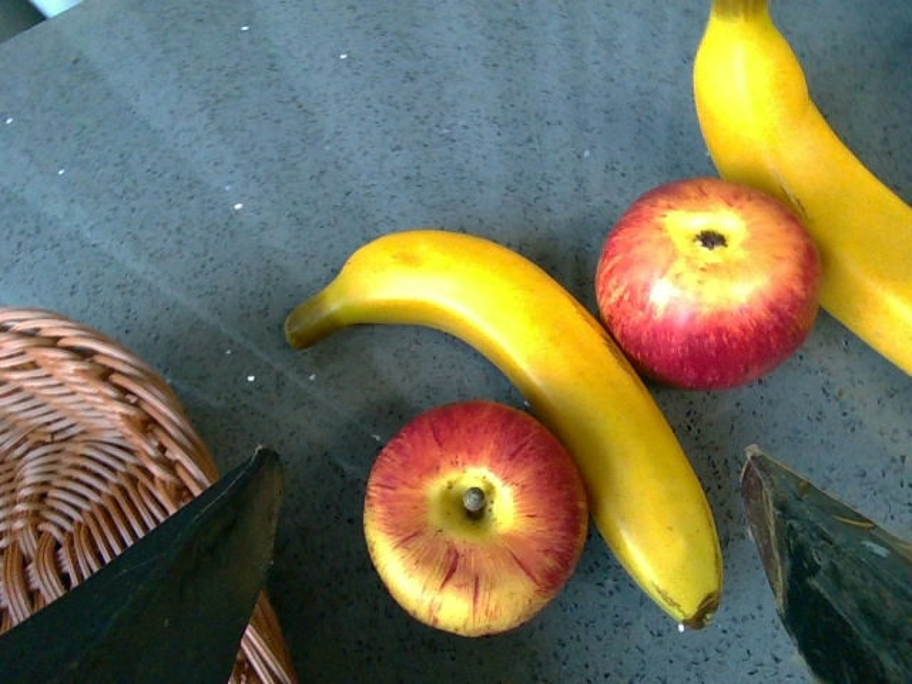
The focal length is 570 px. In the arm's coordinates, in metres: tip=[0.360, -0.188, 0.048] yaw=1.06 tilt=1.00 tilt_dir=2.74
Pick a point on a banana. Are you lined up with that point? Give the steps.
Banana: pixel (463, 285)
Where the gripper would land if lowered straight down: (520, 531)
Gap right in the picture ≈ -0.017 m
Gap up in the picture ≈ 0.090 m
Picture right, in the arm's axes = (cos(yaw), sin(yaw)) = (cos(1.06), sin(1.06)) = (0.489, 0.872)
Picture up, in the arm's axes = (-sin(yaw), cos(yaw)) = (-0.872, 0.489)
Move = gap right × picture right + gap up × picture up = -0.017 × (0.489, 0.872) + 0.090 × (-0.872, 0.489) = (-0.087, 0.029) m
Goal = tip + move = (0.360, -0.188) + (-0.087, 0.029) = (0.273, -0.159) m
Distance to move = √((-0.087)² + 0.029²) = 0.092 m
Lined up (within 0.02 m)? 0.092 ≥ 0.02, so no
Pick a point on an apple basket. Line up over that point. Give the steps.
Apple basket: pixel (103, 455)
Where the gripper would land if lowered straight down: (520, 531)
Gap right in the picture ≈ -0.177 m
Gap up in the picture ≈ 0.040 m
Picture right, in the arm's axes = (cos(yaw), sin(yaw)) = (cos(1.06), sin(1.06)) = (0.489, 0.872)
Picture up, in the arm's axes = (-sin(yaw), cos(yaw)) = (-0.872, 0.489)
Move = gap right × picture right + gap up × picture up = -0.177 × (0.489, 0.872) + 0.040 × (-0.872, 0.489) = (-0.121, -0.135) m
Goal = tip + move = (0.360, -0.188) + (-0.121, -0.135) = (0.239, -0.323) m
Distance to move = √((-0.121)² + (-0.135)²) = 0.181 m
Lined up before the move (within 0.02 m)? 0.181 ≥ 0.02, so no
